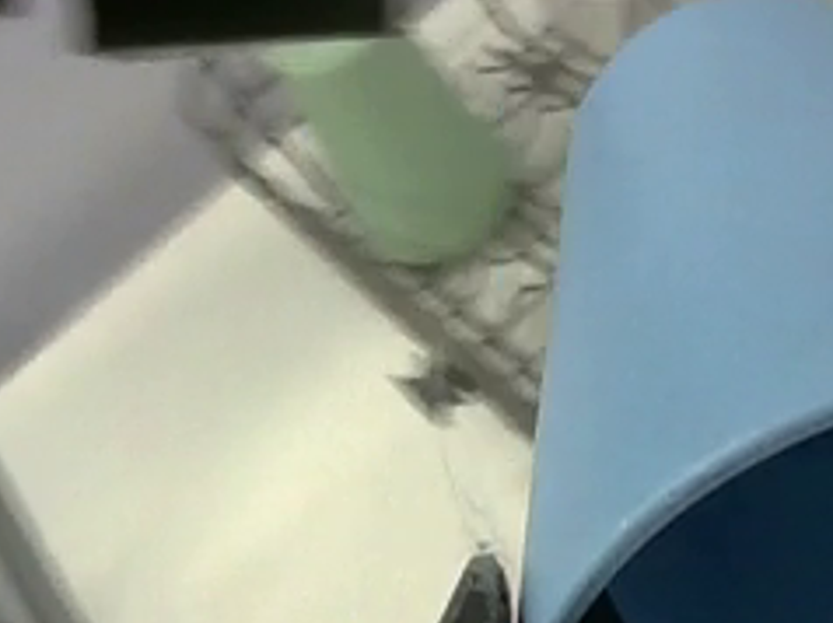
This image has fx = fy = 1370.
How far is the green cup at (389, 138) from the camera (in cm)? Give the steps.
Real span: about 7.8 cm
Edges: (330, 187), (454, 85)
Span in pixels = sqrt((454 - 330)^2 + (187 - 85)^2) = 161 px
Distance from the camera = focal length * real span / span in pixels = 1370 * 7.8 / 161 = 66.4 cm
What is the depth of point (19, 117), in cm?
78.2
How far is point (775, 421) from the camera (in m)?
0.107
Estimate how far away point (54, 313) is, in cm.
86.4
